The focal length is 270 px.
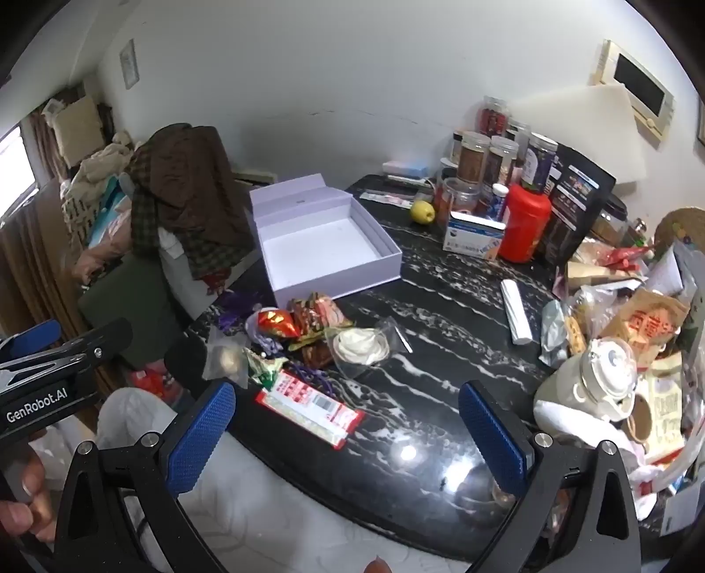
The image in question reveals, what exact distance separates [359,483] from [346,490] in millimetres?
18

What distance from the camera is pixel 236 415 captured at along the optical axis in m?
0.326

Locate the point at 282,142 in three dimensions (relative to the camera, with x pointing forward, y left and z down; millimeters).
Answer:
(881, 247, -600)

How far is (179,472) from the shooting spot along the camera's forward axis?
61mm

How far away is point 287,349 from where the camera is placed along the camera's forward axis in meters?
0.395

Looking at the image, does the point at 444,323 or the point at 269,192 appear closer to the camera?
the point at 444,323

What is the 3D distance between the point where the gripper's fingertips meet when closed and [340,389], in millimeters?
238

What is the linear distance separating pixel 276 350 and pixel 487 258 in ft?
1.443

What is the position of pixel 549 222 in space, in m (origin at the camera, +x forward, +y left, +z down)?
(0.432, -0.417, -0.162)

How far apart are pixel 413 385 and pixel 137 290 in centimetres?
109.5

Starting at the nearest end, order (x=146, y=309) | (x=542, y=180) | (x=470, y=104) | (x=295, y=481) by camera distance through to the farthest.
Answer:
(x=295, y=481)
(x=542, y=180)
(x=470, y=104)
(x=146, y=309)

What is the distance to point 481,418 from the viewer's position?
0.288ft

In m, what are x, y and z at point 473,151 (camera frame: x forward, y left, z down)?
(0.433, -0.247, -0.293)

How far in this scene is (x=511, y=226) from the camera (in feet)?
1.483

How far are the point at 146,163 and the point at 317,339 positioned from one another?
869 millimetres

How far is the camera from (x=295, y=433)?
0.312 m

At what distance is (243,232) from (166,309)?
0.519 meters

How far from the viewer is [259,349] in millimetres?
393

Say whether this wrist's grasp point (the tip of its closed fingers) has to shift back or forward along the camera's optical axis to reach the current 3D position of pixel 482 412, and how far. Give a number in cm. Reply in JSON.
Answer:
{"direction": "back", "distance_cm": 4.2}

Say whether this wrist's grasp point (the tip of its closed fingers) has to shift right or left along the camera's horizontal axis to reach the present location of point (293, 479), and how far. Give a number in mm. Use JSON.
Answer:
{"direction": "left", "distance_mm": 67}

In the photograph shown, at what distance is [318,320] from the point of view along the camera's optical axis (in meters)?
0.377

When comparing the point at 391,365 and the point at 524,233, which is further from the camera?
the point at 524,233

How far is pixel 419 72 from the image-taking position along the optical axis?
1.623 feet

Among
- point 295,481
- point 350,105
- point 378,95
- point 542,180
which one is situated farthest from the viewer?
point 350,105

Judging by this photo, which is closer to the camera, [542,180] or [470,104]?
[542,180]

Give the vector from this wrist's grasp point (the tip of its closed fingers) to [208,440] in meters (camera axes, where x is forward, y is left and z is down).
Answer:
(-0.046, 0.054, 0.016)

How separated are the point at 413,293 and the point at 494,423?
388 millimetres
